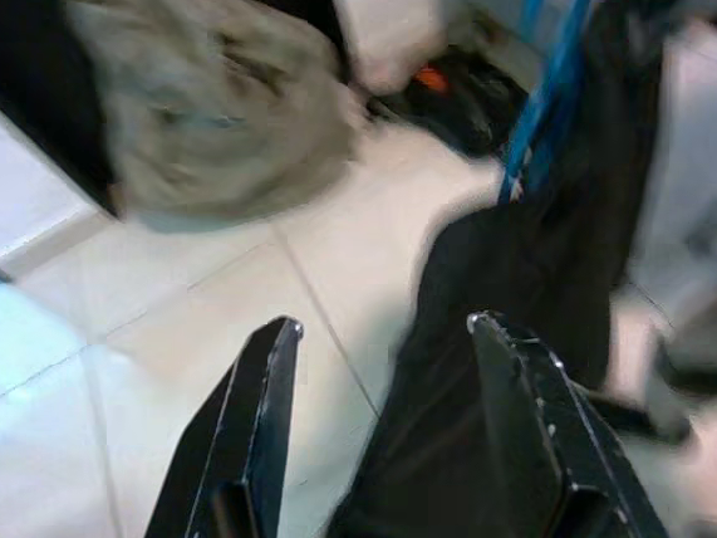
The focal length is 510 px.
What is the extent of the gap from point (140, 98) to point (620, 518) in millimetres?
1095

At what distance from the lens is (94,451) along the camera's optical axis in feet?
3.34

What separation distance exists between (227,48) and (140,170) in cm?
31.9

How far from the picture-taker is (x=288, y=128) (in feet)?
3.43

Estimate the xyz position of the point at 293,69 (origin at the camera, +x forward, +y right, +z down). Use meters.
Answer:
(1.020, -0.131, -0.401)

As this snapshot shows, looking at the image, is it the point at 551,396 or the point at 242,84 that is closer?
the point at 551,396

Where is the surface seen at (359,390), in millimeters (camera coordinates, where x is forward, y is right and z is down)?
(983, 3, 233)

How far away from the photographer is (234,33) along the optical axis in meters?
0.97

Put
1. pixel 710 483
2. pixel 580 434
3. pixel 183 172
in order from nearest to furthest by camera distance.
pixel 580 434 < pixel 710 483 < pixel 183 172

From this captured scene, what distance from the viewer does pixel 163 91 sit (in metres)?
0.96

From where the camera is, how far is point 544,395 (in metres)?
0.08

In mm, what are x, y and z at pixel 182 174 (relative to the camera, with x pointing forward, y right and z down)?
(1085, -376, -203)

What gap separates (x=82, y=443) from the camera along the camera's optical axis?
103.2 cm

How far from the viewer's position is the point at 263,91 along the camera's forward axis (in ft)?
3.34

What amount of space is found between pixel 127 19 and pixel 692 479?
124.7 centimetres

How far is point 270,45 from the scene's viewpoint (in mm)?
978

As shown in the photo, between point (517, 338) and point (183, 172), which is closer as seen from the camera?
point (517, 338)

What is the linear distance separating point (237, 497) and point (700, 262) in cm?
109.2

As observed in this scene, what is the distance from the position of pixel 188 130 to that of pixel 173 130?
0.105 feet

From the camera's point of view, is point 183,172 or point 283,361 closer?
point 283,361

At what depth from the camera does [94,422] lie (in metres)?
1.05

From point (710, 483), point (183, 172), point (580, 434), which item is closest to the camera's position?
point (580, 434)

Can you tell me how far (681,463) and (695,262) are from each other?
366 mm
